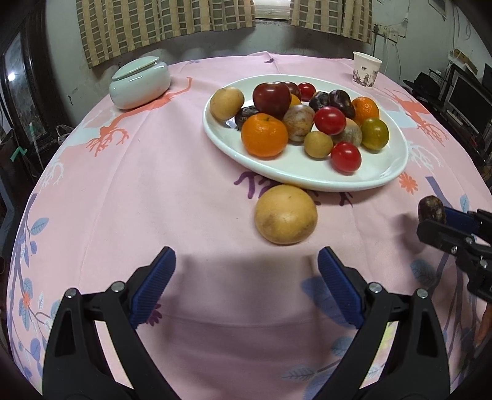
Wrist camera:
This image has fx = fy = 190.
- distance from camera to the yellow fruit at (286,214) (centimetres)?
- It's 12.0 centimetres away.
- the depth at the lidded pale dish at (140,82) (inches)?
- Roughly 10.5 inches.
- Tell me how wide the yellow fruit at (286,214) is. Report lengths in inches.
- 1.8 inches or so.
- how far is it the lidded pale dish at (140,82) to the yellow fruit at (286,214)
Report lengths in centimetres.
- It's about 34.7 centimetres.
